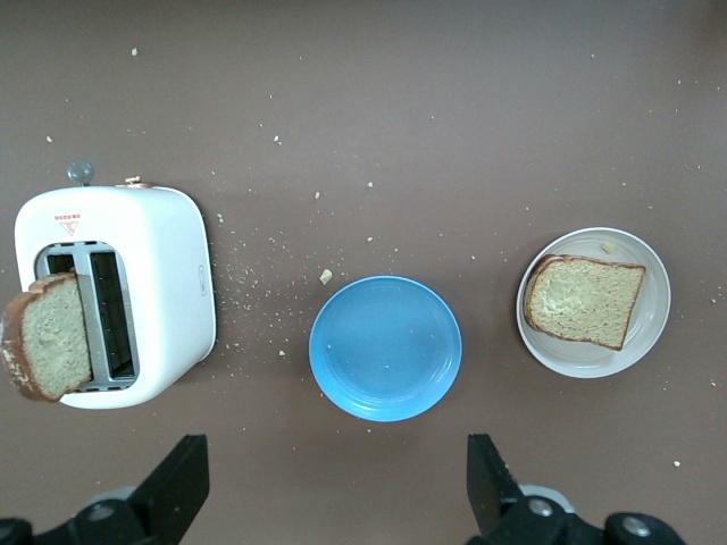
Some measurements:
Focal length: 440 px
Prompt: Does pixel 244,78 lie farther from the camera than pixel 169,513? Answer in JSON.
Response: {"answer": true}

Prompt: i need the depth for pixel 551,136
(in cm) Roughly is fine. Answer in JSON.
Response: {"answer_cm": 55}

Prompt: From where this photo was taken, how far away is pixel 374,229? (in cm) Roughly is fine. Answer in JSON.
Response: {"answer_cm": 57}

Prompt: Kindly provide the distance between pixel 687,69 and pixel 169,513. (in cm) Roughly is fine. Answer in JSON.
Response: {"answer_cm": 68}

